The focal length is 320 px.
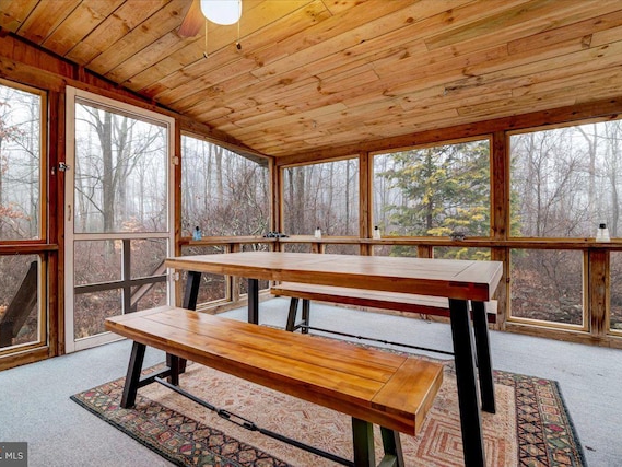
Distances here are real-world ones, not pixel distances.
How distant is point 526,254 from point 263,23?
3.36 m

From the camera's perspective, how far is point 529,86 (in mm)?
2810

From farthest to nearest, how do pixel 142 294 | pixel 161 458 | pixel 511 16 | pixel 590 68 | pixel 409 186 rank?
pixel 409 186 > pixel 142 294 > pixel 590 68 > pixel 511 16 > pixel 161 458

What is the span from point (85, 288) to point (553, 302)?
4597mm

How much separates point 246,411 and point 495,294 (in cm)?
294

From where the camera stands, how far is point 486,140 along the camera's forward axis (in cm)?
363

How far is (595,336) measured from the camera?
10.1 ft

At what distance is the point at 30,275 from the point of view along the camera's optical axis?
257 cm

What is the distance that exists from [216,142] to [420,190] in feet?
8.91

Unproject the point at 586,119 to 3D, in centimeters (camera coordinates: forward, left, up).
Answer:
(313, -265, 109)

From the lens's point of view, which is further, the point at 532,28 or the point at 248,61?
the point at 248,61

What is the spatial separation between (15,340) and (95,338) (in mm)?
563

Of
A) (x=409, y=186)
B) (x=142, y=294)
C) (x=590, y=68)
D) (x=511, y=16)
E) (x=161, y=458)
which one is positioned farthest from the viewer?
(x=409, y=186)

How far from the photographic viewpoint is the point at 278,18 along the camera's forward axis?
82.1 inches

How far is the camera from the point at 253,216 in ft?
15.7

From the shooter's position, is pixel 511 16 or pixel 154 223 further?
pixel 154 223

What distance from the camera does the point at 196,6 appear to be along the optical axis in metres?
1.62

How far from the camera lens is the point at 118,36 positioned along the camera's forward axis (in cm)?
234

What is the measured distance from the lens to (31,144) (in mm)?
2542

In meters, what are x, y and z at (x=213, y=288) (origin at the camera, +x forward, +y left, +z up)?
(4.19, 1.30, -0.73)

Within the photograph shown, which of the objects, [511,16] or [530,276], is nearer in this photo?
[511,16]

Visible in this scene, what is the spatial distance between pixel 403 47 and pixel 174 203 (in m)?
2.71

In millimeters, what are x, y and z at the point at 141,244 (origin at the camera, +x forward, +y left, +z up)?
(3258, 1776, -116)
